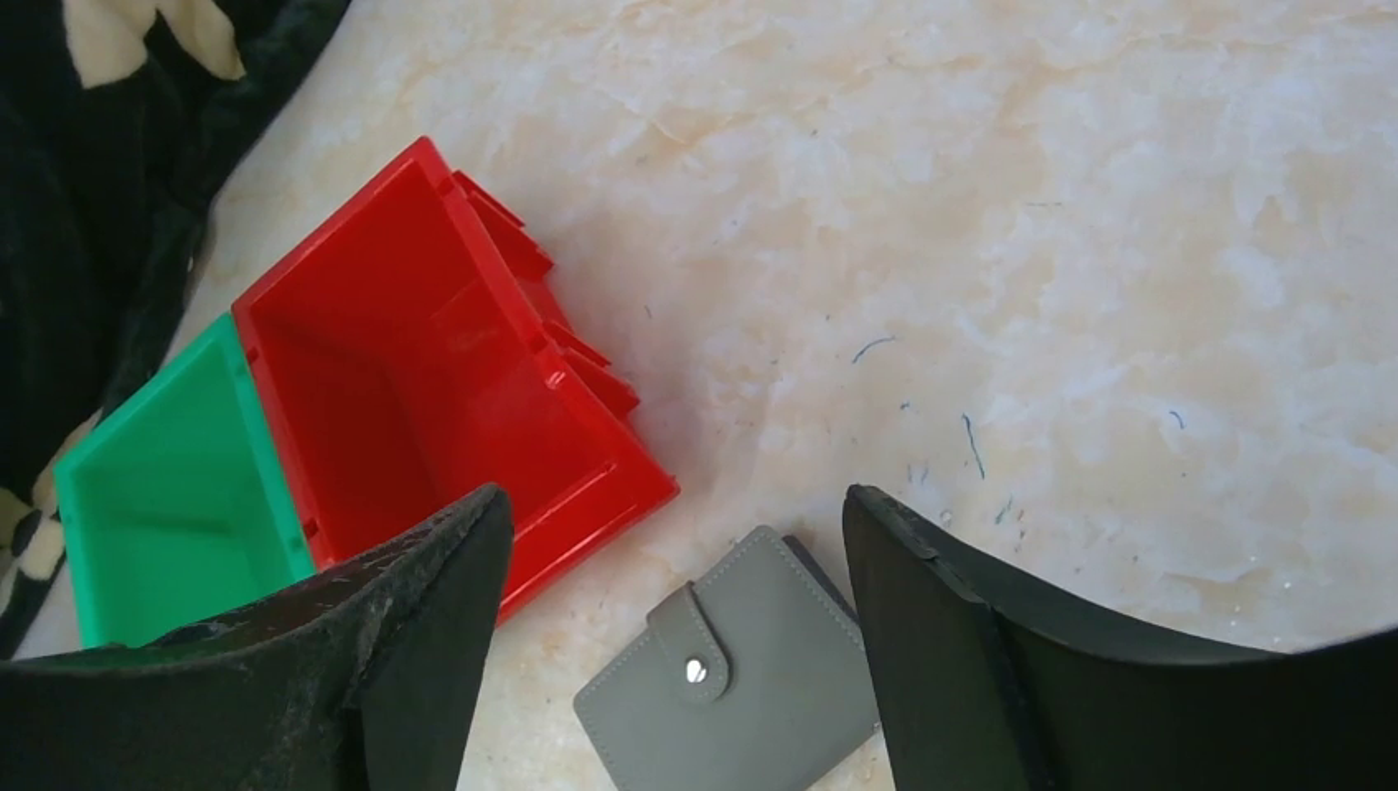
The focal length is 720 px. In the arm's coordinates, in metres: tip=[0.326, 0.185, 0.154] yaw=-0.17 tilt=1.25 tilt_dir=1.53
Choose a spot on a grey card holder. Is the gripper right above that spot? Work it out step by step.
Grey card holder: pixel (726, 707)
Going straight down, the gripper lands at: (809, 566)
Offset right in the picture ~ -0.033 m
Offset up in the picture ~ -0.047 m
Picture right, in the arm's axes = (cos(yaw), sin(yaw)) = (cos(-0.17), sin(-0.17)) = (0.986, -0.169)
Picture up, in the arm's axes = (-sin(yaw), cos(yaw)) = (0.169, 0.986)
Move = offset right * picture right + offset up * picture up = -0.033 * (0.986, -0.169) + (-0.047) * (0.169, 0.986) = (-0.040, -0.041) m
Target = tip + move = (0.326, 0.185) + (-0.040, -0.041) = (0.286, 0.144) m
Distance to move = sqrt((-0.040)**2 + (-0.041)**2) = 0.057 m
Lined up (within 0.02 m)? 0.057 >= 0.02, so no
